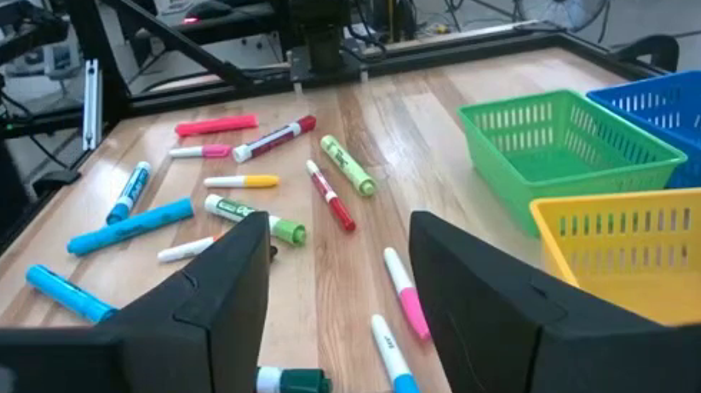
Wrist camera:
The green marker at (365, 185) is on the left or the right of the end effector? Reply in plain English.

Compared with the jaws, the green marker at (365, 185) is off to the right.

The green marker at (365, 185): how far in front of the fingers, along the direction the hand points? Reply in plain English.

Moving straight along its axis, the tool tip reaches the level of the green marker at (365, 185) after 30.5 centimetres.

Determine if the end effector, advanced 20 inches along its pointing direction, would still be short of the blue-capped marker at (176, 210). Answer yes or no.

no

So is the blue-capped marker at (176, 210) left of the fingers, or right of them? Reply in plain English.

Compared with the jaws, the blue-capped marker at (176, 210) is off to the left.

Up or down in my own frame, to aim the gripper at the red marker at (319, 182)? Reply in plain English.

To aim directly at the red marker at (319, 182), the end effector must shift, in its own frame, down.

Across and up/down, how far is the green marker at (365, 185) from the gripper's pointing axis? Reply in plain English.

In the end effector's frame, pointing the fingers straight at the green marker at (365, 185) calls for a shift of 5.6 centimetres right and 13.2 centimetres down.

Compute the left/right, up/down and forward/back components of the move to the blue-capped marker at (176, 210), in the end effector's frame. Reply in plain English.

In the end effector's own frame, reaching the blue-capped marker at (176, 210) takes a move of 12.7 centimetres left, 16.3 centimetres down and 31.0 centimetres forward.

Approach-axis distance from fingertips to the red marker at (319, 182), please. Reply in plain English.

To be level with the red marker at (319, 182), the gripper must still advance 32.8 centimetres.

